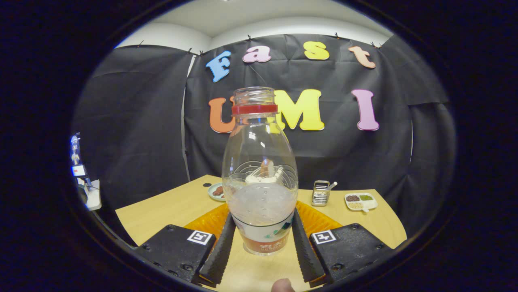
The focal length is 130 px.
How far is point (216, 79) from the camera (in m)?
0.996
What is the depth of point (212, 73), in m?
1.013
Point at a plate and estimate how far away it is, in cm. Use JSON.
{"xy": [215, 185], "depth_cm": 72.7}
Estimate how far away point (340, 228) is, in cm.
6.7
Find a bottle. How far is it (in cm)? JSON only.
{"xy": [260, 177], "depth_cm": 8.8}
